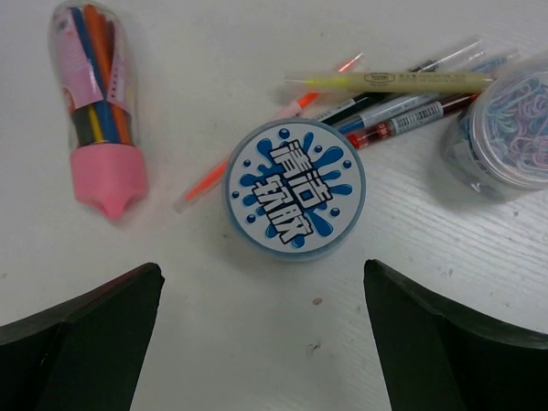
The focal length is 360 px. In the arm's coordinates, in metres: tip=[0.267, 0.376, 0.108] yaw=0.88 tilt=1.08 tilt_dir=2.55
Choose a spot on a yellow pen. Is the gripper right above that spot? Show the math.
Yellow pen: pixel (320, 81)
Spot straight below the gripper: (287, 277)
Gap right in the image ≈ 0.025 m
Gap up in the image ≈ 0.116 m
Image right, in the arm's axes = (cos(yaw), sin(yaw)) = (cos(0.88), sin(0.88)) = (0.637, 0.771)
Image up, in the arm's axes = (-sin(yaw), cos(yaw)) = (-0.771, 0.637)
Move = gap right · image right + gap up · image up = 0.025 · (0.637, 0.771) + 0.116 · (-0.771, 0.637) = (-0.074, 0.093) m
Target = tip + move = (0.267, 0.376) + (-0.074, 0.093) = (0.193, 0.469) m
Distance to move = √((-0.074)² + 0.093²) = 0.119 m
Lined up (within 0.02 m)? 0.119 ≥ 0.02, so no
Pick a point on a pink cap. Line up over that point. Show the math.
Pink cap: pixel (109, 174)
Spot straight below the gripper: (287, 277)
Gap right in the image ≈ -0.098 m
Gap up in the image ≈ 0.059 m
Image right, in the arm's axes = (cos(yaw), sin(yaw)) = (cos(0.88), sin(0.88)) = (0.637, 0.771)
Image up, in the arm's axes = (-sin(yaw), cos(yaw)) = (-0.771, 0.637)
Move = gap right · image right + gap up · image up = -0.098 · (0.637, 0.771) + 0.059 · (-0.771, 0.637) = (-0.108, -0.038) m
Target = tip + move = (0.267, 0.376) + (-0.108, -0.038) = (0.159, 0.338) m
Distance to move = √((-0.108)² + (-0.038)²) = 0.114 m
Lined up before moving (within 0.02 m)? 0.114 ≥ 0.02, so no
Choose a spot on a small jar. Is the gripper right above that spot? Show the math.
Small jar: pixel (505, 144)
Spot straight below the gripper: (287, 277)
Gap right in the image ≈ 0.112 m
Gap up in the image ≈ 0.059 m
Image right, in the arm's axes = (cos(yaw), sin(yaw)) = (cos(0.88), sin(0.88)) = (0.637, 0.771)
Image up, in the arm's axes = (-sin(yaw), cos(yaw)) = (-0.771, 0.637)
Move = gap right · image right + gap up · image up = 0.112 · (0.637, 0.771) + 0.059 · (-0.771, 0.637) = (0.026, 0.124) m
Target = tip + move = (0.267, 0.376) + (0.026, 0.124) = (0.293, 0.500) m
Distance to move = √(0.026² + 0.124²) = 0.127 m
Lined up (within 0.02 m)? 0.127 ≥ 0.02, so no
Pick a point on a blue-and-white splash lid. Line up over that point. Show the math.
Blue-and-white splash lid: pixel (294, 187)
Spot straight below the gripper: (287, 277)
Gap right in the image ≈ 0.013 m
Gap up in the image ≈ 0.036 m
Image right, in the arm's axes = (cos(yaw), sin(yaw)) = (cos(0.88), sin(0.88)) = (0.637, 0.771)
Image up, in the arm's axes = (-sin(yaw), cos(yaw)) = (-0.771, 0.637)
Move = gap right · image right + gap up · image up = 0.013 · (0.637, 0.771) + 0.036 · (-0.771, 0.637) = (-0.019, 0.033) m
Target = tip + move = (0.267, 0.376) + (-0.019, 0.033) = (0.248, 0.409) m
Distance to move = √((-0.019)² + 0.033²) = 0.038 m
Lined up before moving (within 0.02 m)? 0.038 ≥ 0.02, so no
